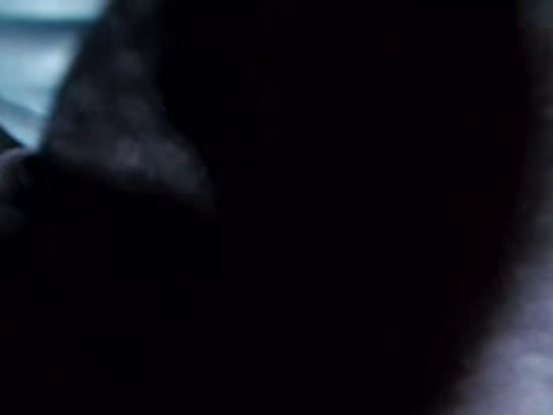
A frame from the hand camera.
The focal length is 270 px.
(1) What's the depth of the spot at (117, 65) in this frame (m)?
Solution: The distance between the lens and the spot at (117, 65) is 0.049m.
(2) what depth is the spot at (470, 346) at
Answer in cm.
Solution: The distance between the lens and the spot at (470, 346) is 4.1cm.
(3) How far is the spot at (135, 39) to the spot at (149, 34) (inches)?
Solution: Going straight from the spot at (135, 39) to the spot at (149, 34) covers 0.1in.
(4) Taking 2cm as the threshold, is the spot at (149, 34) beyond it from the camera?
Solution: Yes.
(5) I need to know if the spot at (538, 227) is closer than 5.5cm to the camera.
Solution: Yes.
